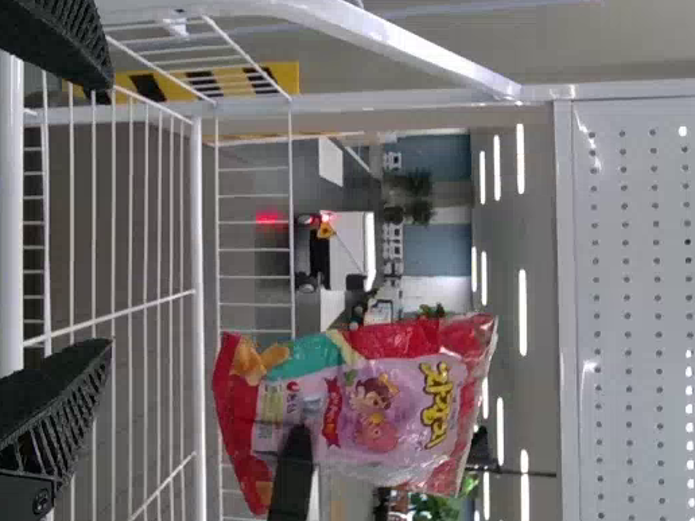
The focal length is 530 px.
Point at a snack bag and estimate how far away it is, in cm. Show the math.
Position in the image: (384, 396)
Endpoints: (220, 426), (478, 406)
Apparent size = √((478 − 220)² + (426 − 406)²) = 259 px
Real size ≈ 20.9 cm
Depth = focal length × real size / apparent size = 530 × 20.9 / 259 = 42.8 cm
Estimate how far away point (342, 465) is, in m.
0.413
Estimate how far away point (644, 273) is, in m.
0.460
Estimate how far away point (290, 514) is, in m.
0.360
